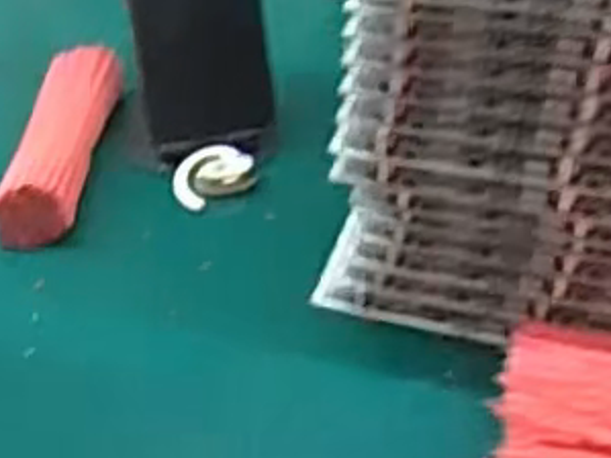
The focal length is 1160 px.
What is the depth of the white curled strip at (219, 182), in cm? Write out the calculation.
Edge pixels: (172, 194), (254, 158)
Physical span ≈ 5.0 cm
Apparent span = sqrt((254 - 172)^2 + (194 - 158)^2) = 90 px
Distance from the camera = focal length * physical span / apparent span = 1160 * 5.0 / 90 = 64.4 cm
